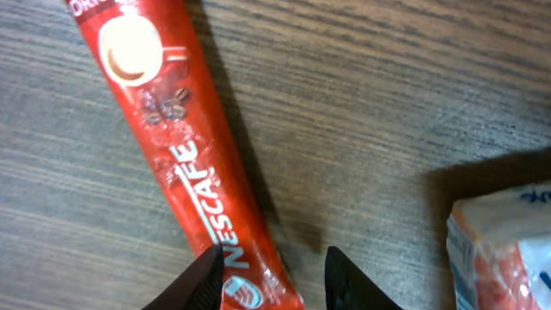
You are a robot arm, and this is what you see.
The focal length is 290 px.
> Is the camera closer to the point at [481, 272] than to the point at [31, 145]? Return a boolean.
True
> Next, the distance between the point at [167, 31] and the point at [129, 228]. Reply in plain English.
Close to 0.073m.
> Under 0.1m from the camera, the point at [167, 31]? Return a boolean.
True
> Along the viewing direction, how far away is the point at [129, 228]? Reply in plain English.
Somewhere near 0.105m.
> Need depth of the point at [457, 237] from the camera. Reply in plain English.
The depth is 0.084m.
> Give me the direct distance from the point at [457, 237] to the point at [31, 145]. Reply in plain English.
That's roughly 0.141m.
